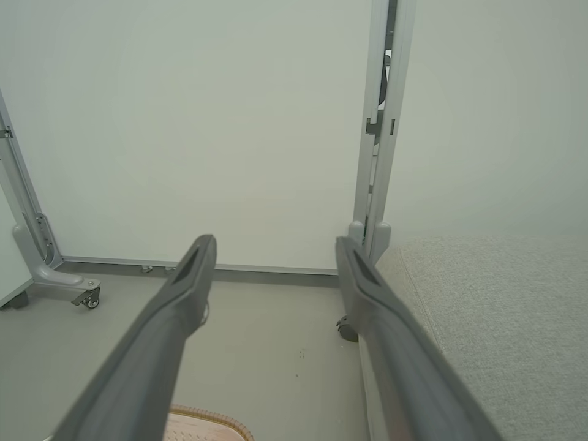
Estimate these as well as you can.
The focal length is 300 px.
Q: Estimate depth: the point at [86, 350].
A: The camera is 68.9 centimetres from the point at [86, 350].
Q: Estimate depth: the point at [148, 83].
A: The camera is 69.2 centimetres from the point at [148, 83].
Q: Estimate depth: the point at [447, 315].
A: The camera is 36.1 centimetres from the point at [447, 315].
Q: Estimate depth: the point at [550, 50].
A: The camera is 63.6 centimetres from the point at [550, 50].
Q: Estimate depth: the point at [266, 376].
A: The camera is 65.0 centimetres from the point at [266, 376].
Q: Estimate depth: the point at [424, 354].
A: The camera is 6.7 centimetres from the point at [424, 354].
